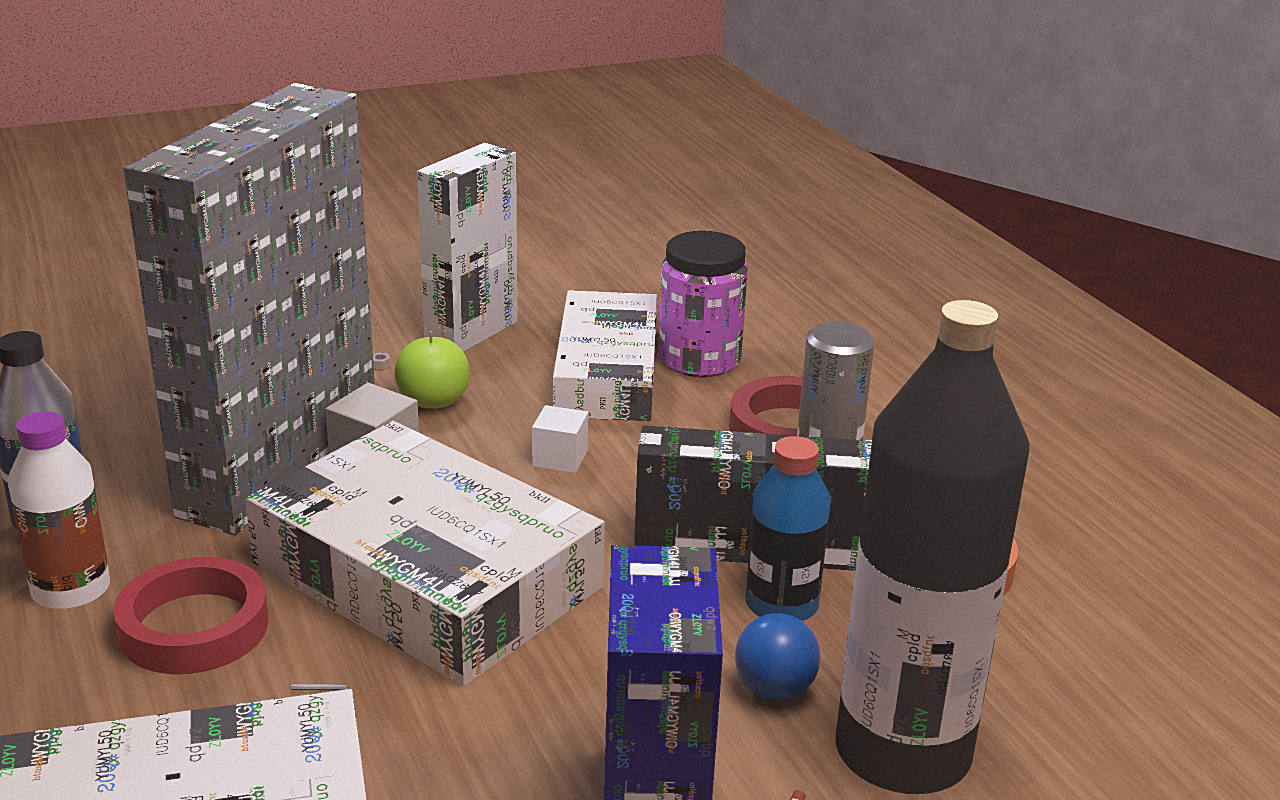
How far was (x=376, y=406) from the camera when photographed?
1244 mm

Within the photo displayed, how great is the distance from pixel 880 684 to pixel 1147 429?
0.545 meters

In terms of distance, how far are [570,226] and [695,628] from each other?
0.932 meters

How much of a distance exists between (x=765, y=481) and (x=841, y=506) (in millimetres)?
88

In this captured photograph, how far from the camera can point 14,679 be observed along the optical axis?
1.021 meters

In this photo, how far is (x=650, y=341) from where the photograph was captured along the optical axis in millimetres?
1382

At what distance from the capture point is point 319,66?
2043mm

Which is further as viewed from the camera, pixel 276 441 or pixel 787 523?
pixel 276 441

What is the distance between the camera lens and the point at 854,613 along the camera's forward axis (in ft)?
3.060

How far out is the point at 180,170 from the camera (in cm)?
104.4

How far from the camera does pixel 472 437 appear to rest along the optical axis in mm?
1308

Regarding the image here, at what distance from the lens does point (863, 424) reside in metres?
1.228

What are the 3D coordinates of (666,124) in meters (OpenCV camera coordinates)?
(0.034, -0.358, 2.002)

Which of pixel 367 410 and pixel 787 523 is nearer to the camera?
pixel 787 523

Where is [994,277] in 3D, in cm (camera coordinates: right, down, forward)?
(37.3, -12.9, 162.1)

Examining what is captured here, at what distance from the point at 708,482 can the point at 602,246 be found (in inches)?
23.01
